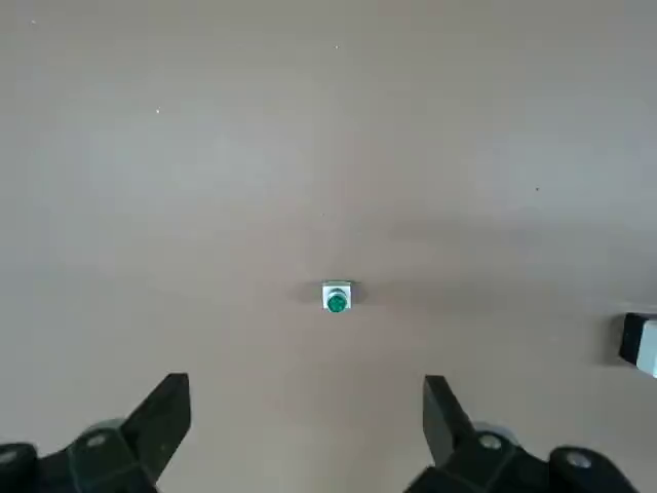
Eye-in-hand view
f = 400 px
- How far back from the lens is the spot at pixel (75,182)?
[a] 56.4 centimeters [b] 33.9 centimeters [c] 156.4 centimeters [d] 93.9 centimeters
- a
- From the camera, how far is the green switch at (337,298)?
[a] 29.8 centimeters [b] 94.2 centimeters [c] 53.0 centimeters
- c
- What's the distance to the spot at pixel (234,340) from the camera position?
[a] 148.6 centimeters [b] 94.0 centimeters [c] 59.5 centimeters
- c
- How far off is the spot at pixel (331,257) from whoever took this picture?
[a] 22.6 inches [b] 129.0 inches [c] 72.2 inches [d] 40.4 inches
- a
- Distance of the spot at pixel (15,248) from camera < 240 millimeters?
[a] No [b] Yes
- a
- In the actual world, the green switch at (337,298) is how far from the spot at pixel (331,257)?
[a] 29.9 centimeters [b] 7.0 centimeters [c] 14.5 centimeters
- b
